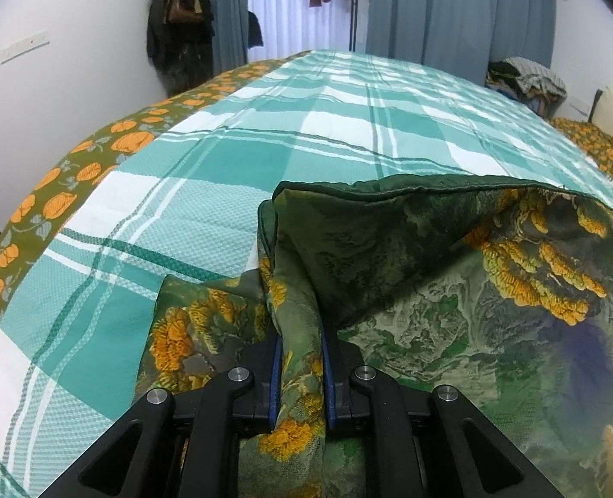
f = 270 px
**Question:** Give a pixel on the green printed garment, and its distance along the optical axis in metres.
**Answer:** [452, 315], 0.114 meters

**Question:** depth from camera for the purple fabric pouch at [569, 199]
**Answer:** I can't see the purple fabric pouch here.

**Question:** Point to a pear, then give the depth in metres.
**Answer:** I'd need a view that shows the pear, and this one doesn't.

